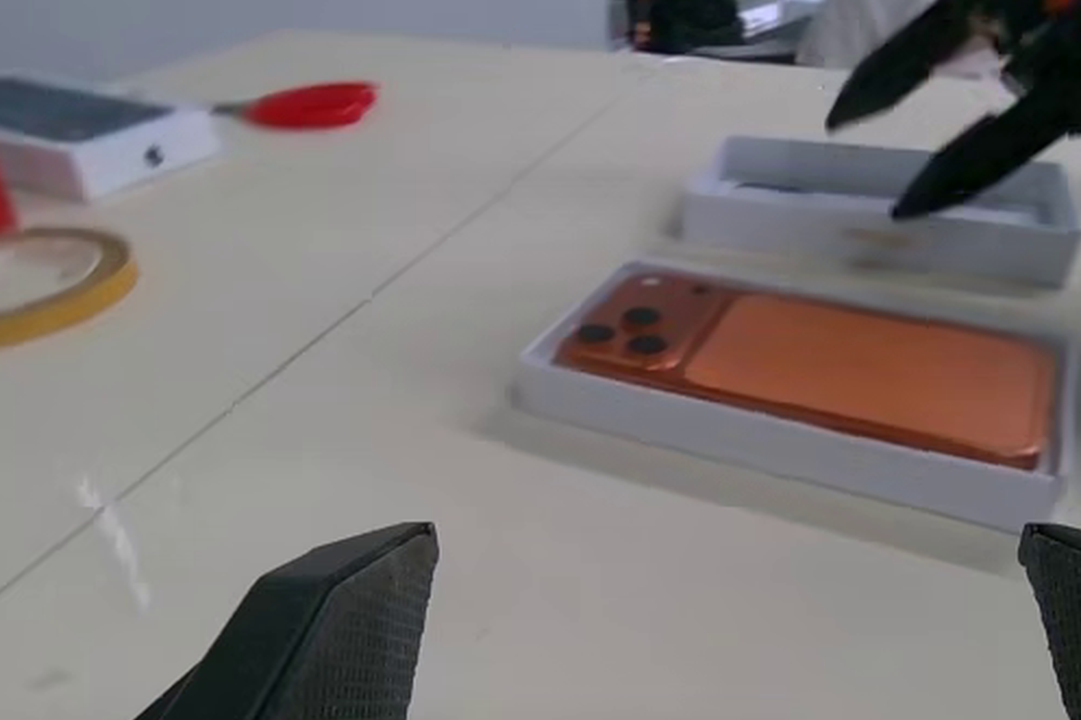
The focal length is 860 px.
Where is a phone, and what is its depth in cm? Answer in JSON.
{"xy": [958, 390], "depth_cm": 27.6}
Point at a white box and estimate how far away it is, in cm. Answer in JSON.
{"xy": [1029, 233], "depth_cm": 37.1}
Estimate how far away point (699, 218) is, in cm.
40.7
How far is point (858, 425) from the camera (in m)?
0.263
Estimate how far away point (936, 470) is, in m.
0.248
